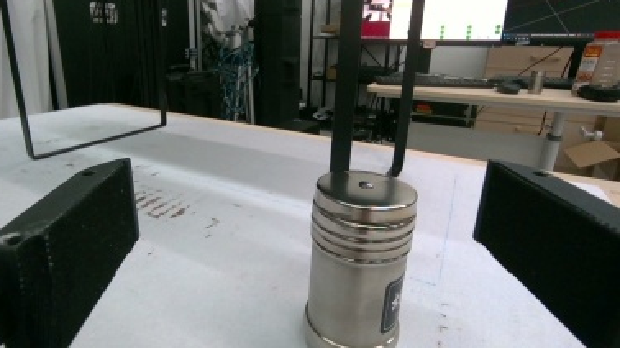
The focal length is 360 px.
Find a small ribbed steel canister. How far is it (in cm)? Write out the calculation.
Pixel: (364, 202)
Opposite edges: (312, 257), (406, 264)
Apparent size = √((406 - 312)² + (264 - 257)²) = 94 px
Physical size ≈ 3.6 cm
Depth = focal length · physical size / apparent size = 360 · 3.6 / 94 = 13.8 cm
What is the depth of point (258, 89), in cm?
267.4
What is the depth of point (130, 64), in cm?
213.9
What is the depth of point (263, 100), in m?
2.652
